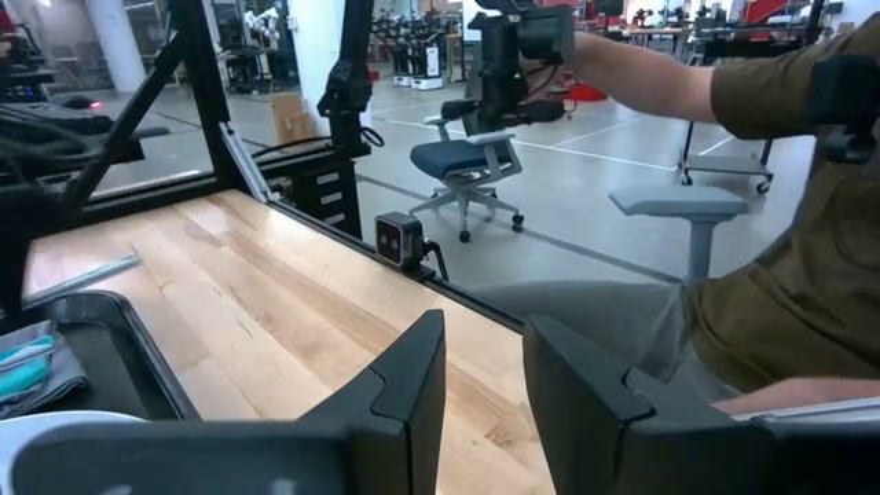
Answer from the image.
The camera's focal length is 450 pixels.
### What is the Euclidean distance from the gripper fingertips to the black tray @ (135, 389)?
(A) 10.3 cm
(B) 18.0 cm
(C) 31.5 cm
(C) 31.5 cm

### how far should the hand go to the side and up or down to be in front of the grey napkin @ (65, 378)
(A) 27.7 cm right; 13.5 cm down
(B) 27.7 cm left; 13.5 cm down
(C) 27.7 cm right; 13.5 cm up
(D) 27.7 cm left; 13.5 cm up
(B) 27.7 cm left; 13.5 cm down

### If the hand keeps moving straight where it points, how far until the fingertips are level with the grey napkin?
(A) 16.3 cm
(B) 7.7 cm
(A) 16.3 cm

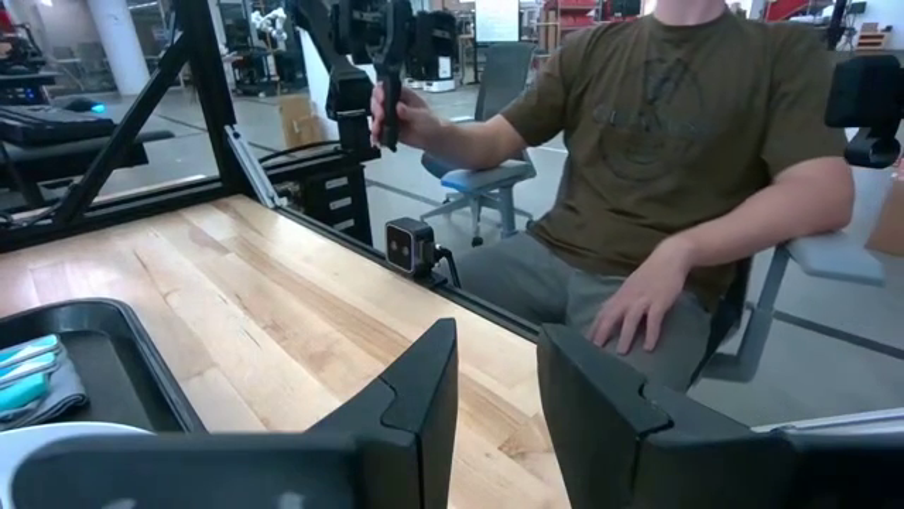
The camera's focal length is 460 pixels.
### What is the Euclidean distance from the gripper fingertips to the black tray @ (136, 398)?
(A) 11.3 cm
(B) 31.9 cm
(C) 19.0 cm
(D) 53.7 cm
(B) 31.9 cm

### how far should the hand go to the side and up or down to be in front of the grey napkin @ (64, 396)
(A) 27.4 cm left; 13.5 cm up
(B) 27.4 cm right; 13.5 cm down
(C) 27.4 cm right; 13.5 cm up
(D) 27.4 cm left; 13.5 cm down
(D) 27.4 cm left; 13.5 cm down

### If the hand keeps moving straight where it points, how far until the fingertips are level with the grey napkin?
(A) 15.6 cm
(B) 7.6 cm
(A) 15.6 cm

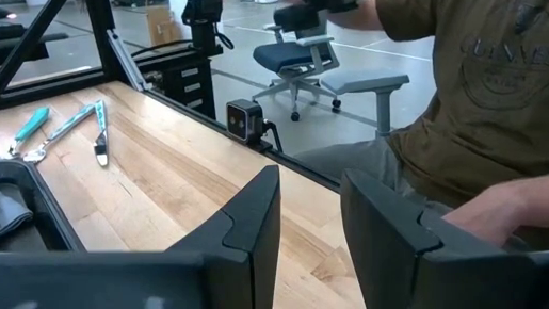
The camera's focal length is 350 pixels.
### What is the Euclidean distance from the gripper fingertips to the olive shirt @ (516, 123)?
(A) 5.1 cm
(B) 21.3 cm
(C) 43.5 cm
(D) 10.4 cm
(C) 43.5 cm

### how far should the hand go to the side and up or down to be in front of the black tray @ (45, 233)
(A) 22.7 cm left; 15.2 cm up
(B) 22.7 cm right; 15.2 cm down
(C) 22.7 cm left; 15.2 cm down
(D) 22.7 cm right; 15.2 cm up
(C) 22.7 cm left; 15.2 cm down

### If the hand keeps moving straight where it points, how far until the fingertips are level with the black tray?
(A) 8.4 cm
(B) 16.4 cm
(B) 16.4 cm

